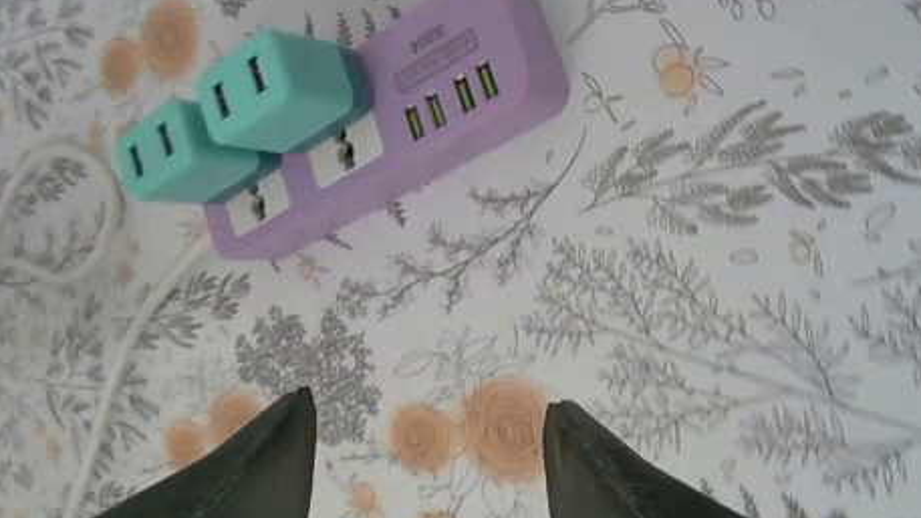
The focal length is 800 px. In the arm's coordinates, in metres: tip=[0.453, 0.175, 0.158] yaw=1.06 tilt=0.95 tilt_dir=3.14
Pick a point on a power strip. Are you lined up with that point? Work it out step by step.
Power strip: at (466, 73)
Spot straight below the gripper: (670, 343)
Offset right in the image ≈ -0.061 m
Offset up in the image ≈ 0.090 m
Image right, in the arm's axes = (cos(yaw), sin(yaw)) = (cos(1.06), sin(1.06)) = (0.489, 0.872)
Image up, in the arm's axes = (-sin(yaw), cos(yaw)) = (-0.872, 0.489)
Move = offset right · image right + offset up · image up = -0.061 · (0.489, 0.872) + 0.090 · (-0.872, 0.489) = (-0.108, -0.009) m
Target = tip + move = (0.453, 0.175) + (-0.108, -0.009) = (0.345, 0.166) m
Length of the move = √((-0.108)² + (-0.009)²) = 0.108 m
Lined up (within 0.02 m)? 0.108 ≥ 0.02, so no
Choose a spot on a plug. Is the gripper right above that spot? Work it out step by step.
Plug: at (287, 91)
Spot straight below the gripper: (670, 343)
Offset right in the image ≈ -0.100 m
Offset up in the image ≈ 0.080 m
Image right, in the arm's axes = (cos(yaw), sin(yaw)) = (cos(1.06), sin(1.06)) = (0.489, 0.872)
Image up, in the arm's axes = (-sin(yaw), cos(yaw)) = (-0.872, 0.489)
Move = offset right · image right + offset up · image up = -0.100 · (0.489, 0.872) + 0.080 · (-0.872, 0.489) = (-0.119, -0.048) m
Target = tip + move = (0.453, 0.175) + (-0.119, -0.048) = (0.334, 0.127) m
Length of the move = √((-0.119)² + (-0.048)²) = 0.128 m
Lined up (within 0.02 m)? 0.128 ≥ 0.02, so no
